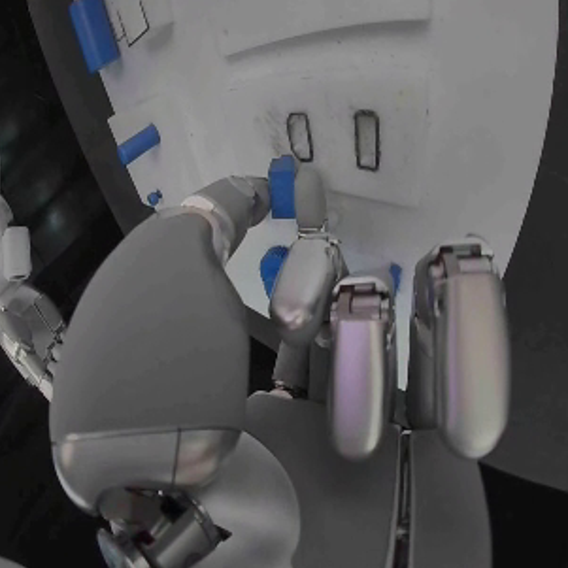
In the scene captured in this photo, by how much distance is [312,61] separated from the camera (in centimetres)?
10.3

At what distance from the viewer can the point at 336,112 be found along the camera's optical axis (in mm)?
106

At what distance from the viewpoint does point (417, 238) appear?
129mm

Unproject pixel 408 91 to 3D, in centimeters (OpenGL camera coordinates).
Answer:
(5.1, 6.0, -8.3)

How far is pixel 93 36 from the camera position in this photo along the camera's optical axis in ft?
0.459

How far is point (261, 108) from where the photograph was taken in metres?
0.127

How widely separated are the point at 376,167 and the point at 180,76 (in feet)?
0.491

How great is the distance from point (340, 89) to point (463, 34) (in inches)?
2.21

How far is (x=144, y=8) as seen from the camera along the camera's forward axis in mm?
107

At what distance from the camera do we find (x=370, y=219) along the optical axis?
141 millimetres

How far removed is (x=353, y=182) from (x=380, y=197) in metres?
0.015

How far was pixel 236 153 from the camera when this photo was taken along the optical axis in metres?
0.160

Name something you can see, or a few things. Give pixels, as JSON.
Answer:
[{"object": "small blue peg", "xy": [282, 189]}]

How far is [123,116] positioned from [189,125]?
101 millimetres

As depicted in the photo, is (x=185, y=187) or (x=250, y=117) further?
(x=185, y=187)

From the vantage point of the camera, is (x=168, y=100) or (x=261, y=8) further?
(x=168, y=100)

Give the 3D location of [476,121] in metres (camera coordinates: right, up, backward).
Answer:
(0.081, 0.050, -0.080)

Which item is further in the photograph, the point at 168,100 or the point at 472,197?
the point at 168,100
